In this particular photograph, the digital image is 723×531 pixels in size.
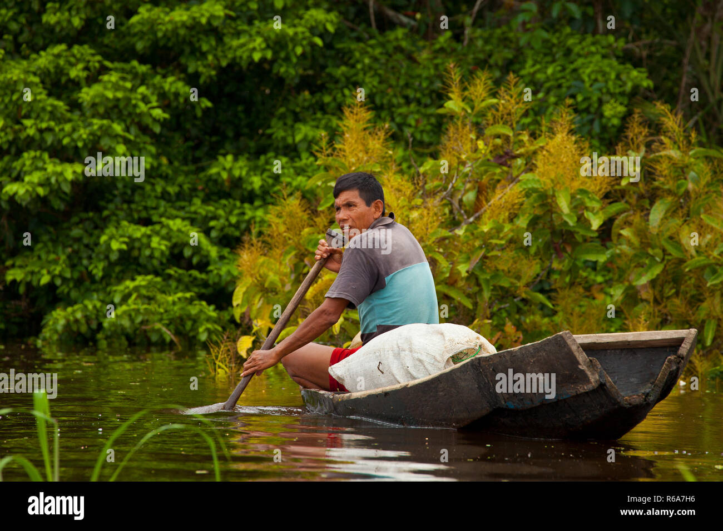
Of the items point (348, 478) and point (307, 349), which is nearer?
point (348, 478)

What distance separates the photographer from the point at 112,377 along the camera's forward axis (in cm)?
755

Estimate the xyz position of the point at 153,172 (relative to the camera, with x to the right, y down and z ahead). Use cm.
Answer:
(-262, -117, 1183)

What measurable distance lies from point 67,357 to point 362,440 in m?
5.72

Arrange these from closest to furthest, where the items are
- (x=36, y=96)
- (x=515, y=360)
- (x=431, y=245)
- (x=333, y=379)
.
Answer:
(x=515, y=360)
(x=333, y=379)
(x=431, y=245)
(x=36, y=96)

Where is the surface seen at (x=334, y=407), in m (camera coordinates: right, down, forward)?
(-0.15, 0.78, 5.16)

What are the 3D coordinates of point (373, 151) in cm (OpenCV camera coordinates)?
(10, -96, 786)

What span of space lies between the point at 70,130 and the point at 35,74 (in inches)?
43.2

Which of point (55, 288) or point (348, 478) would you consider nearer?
point (348, 478)

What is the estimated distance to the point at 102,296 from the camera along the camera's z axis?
1106 centimetres

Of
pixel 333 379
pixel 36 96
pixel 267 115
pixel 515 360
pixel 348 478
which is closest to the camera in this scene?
pixel 348 478

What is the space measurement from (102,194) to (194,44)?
2.25m

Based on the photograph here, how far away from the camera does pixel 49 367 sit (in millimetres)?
8266

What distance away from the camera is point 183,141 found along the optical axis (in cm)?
1292

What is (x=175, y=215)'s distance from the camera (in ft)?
38.2

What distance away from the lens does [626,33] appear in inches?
527

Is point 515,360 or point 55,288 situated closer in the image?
point 515,360

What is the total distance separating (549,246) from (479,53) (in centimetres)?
537

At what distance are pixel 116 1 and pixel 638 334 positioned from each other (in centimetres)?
851

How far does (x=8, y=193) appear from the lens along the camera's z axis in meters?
10.4

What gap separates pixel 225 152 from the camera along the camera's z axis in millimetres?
12656

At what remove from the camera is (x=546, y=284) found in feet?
35.6

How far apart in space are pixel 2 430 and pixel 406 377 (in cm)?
206
